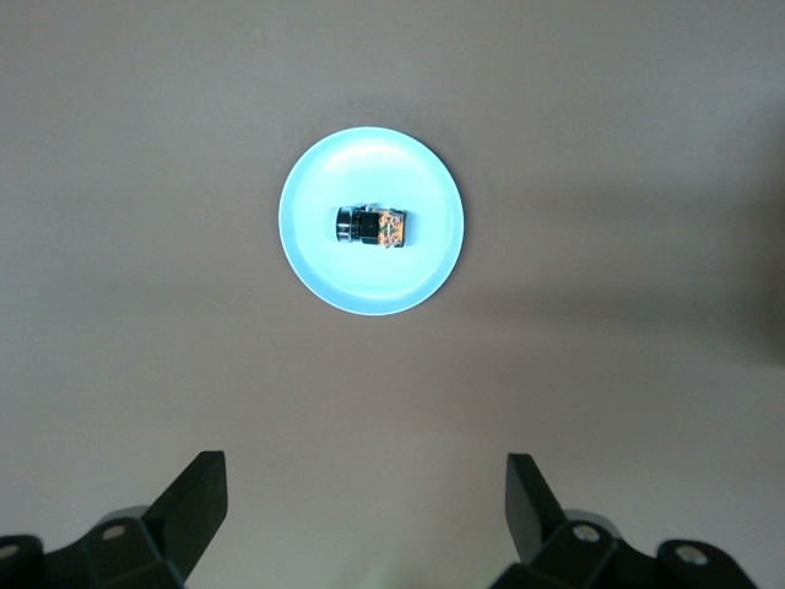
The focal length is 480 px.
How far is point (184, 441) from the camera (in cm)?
60.8
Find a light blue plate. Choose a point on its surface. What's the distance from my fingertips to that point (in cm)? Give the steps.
Where the fingertips would meet: at (366, 479), depth ~ 16.4 cm
Light blue plate: at (363, 165), depth ~ 46.7 cm
Ahead = object depth - fingertip depth = 46.7 - 16.4 = 30.3 cm
Right of the fingertips ~ -2.2 cm
Down from the fingertips ~ -19.5 cm
Distance = sqrt(ahead**2 + right**2 + down**2) = sqrt(30.3**2 + (-2.2)**2 + (-19.5)**2) = 36.1 cm
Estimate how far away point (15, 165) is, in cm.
52.7
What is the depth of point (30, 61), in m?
0.491
